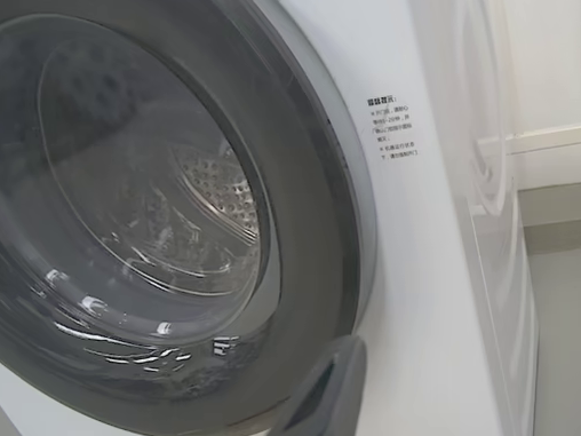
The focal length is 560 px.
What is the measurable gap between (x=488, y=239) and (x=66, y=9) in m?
0.368

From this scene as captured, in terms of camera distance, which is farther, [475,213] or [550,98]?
[550,98]

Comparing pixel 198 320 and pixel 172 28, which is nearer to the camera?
pixel 172 28

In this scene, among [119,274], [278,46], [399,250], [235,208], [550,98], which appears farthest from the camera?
[550,98]

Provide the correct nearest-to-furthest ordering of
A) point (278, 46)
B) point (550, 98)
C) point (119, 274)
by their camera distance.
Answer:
1. point (278, 46)
2. point (119, 274)
3. point (550, 98)

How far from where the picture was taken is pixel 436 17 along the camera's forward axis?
1.331ft

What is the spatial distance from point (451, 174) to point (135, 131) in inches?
10.31

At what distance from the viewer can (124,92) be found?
0.495 m

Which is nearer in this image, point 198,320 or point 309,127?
point 309,127

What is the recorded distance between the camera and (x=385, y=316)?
1.531 feet

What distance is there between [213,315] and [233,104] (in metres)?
0.219

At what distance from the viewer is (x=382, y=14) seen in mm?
376

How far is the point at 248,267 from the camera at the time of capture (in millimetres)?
523

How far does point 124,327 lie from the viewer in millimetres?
603

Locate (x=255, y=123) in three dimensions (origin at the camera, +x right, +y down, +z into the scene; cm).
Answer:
(-2.1, -6.4, 41.0)

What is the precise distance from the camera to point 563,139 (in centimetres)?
95.9

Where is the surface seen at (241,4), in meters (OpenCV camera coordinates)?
(-0.027, -0.130, 0.376)

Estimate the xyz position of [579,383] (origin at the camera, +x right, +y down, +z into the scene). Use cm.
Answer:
(38.8, 22.8, 69.4)

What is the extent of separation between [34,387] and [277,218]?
0.397 m

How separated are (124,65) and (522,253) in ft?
1.595

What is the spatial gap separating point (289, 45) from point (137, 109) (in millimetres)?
165

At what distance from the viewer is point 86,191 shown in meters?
0.586

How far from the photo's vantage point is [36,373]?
0.617 metres
